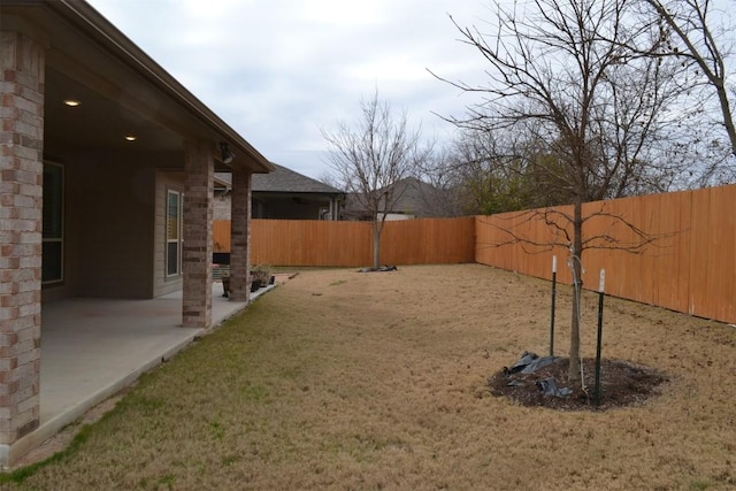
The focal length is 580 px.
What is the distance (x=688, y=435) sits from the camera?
402 centimetres

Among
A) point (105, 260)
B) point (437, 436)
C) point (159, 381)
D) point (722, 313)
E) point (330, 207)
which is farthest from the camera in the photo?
point (330, 207)

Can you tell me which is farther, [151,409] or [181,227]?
[181,227]

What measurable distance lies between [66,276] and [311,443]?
7.92 metres

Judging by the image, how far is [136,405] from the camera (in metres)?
4.64

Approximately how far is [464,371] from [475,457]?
237cm

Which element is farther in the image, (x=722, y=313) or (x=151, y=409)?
(x=722, y=313)

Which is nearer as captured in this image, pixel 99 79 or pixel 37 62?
pixel 37 62

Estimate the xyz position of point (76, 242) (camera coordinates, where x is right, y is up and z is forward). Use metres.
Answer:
(-5.28, 0.06, 10.46)

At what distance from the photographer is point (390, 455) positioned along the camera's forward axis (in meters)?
3.79

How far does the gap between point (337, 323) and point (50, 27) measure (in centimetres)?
636

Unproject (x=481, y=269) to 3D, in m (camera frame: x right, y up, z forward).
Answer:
(3.71, -0.79, 18.92)

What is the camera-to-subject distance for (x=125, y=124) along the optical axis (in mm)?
7594

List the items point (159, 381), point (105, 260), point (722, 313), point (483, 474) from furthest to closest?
point (105, 260), point (722, 313), point (159, 381), point (483, 474)

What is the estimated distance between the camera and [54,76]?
198 inches

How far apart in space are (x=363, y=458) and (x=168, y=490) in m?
1.21

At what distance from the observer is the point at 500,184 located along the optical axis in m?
24.4

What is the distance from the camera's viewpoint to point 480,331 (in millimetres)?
8477

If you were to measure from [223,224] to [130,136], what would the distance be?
1505cm

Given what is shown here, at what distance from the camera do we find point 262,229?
931 inches

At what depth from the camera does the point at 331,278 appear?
17.5 meters

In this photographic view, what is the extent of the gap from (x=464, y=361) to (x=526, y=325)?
247 centimetres

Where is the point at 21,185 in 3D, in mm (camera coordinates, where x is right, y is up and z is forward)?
(-2088, 360, 3477)
